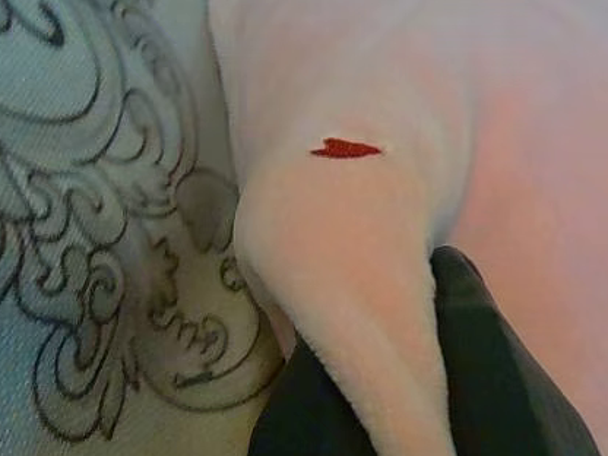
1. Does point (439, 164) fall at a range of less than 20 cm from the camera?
yes
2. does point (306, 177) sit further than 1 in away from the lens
yes
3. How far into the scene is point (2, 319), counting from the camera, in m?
In camera coordinates, point (2, 319) has a depth of 0.105 m.
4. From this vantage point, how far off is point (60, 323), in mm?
From where the picture was taken, point (60, 323) is about 113 mm away.
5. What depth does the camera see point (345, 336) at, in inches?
Looking through the camera, point (345, 336) is about 2.4 in away.
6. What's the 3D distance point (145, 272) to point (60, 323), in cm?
From point (145, 272) to point (60, 323) it is 2.4 cm.
